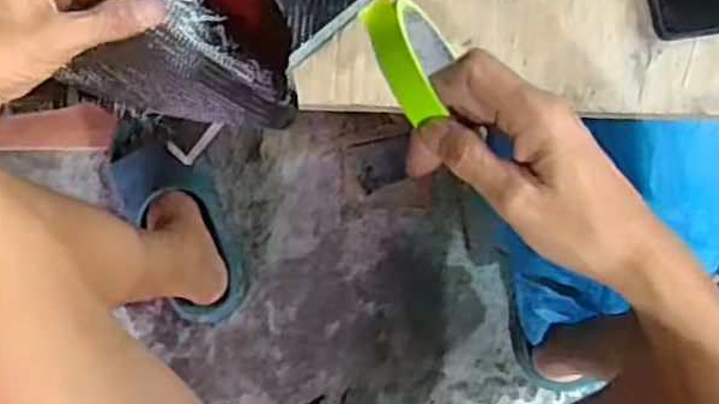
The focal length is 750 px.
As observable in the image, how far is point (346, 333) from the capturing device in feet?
2.908

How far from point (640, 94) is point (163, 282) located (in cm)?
46.4

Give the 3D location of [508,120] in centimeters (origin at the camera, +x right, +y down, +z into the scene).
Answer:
(7.2, -3.9, 35.7)

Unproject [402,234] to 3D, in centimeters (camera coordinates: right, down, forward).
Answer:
(5.1, 3.7, 89.5)

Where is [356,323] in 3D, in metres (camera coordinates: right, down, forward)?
(-0.003, 0.139, 0.885)

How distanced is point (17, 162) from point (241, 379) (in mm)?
383

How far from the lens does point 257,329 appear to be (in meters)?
0.887

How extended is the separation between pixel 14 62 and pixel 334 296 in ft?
1.837

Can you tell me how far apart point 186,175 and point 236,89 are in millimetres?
438

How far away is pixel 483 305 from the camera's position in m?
0.876

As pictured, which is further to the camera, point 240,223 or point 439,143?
point 240,223

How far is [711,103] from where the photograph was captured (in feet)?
1.670

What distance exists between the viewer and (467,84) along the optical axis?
36.6 centimetres

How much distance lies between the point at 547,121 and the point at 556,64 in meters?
0.195

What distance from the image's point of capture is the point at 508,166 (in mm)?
356

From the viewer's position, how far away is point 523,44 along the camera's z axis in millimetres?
523

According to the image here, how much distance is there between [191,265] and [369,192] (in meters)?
0.227

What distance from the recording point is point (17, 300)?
0.465 meters

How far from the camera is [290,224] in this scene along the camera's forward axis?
35.79 inches
